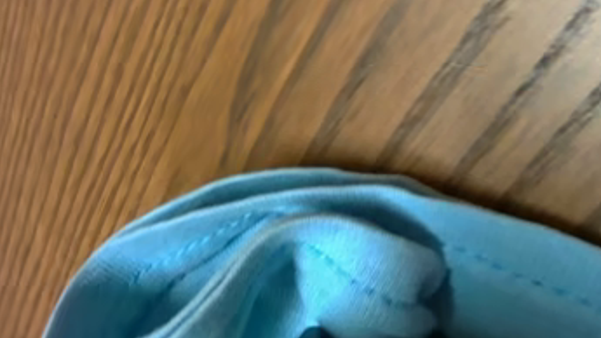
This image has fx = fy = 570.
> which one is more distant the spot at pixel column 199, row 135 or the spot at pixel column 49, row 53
The spot at pixel column 49, row 53.
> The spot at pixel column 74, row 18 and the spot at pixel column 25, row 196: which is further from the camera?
The spot at pixel column 25, row 196.
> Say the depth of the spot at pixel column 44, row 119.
0.156 meters.
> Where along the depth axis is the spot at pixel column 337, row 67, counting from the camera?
0.094 meters.
